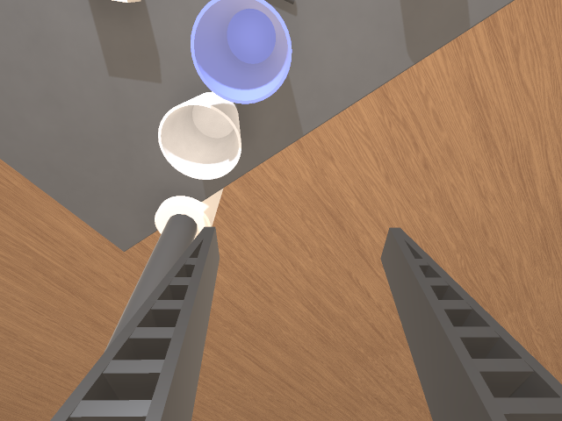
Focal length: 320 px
> Measure the cup located at (241, 49) to the spot at pixel (41, 198), straight line.
(A) 1660 mm (B) 433 mm (C) 3251 mm (D) 847 mm
A
> How far is the spot at pixel (111, 63) from the spot at pixel (301, 338)?
(A) 1092 mm (B) 2190 mm (C) 771 mm (D) 1546 mm
B
> How much distance separates the camera from the cup located at (241, 49)?
(A) 375 mm (B) 3228 mm (C) 1575 mm (D) 769 mm
A
> If I'm looking through this camera, how far away is the spot at pixel (218, 300)?
(A) 9073 mm (B) 2013 mm (C) 948 mm (D) 4274 mm
B
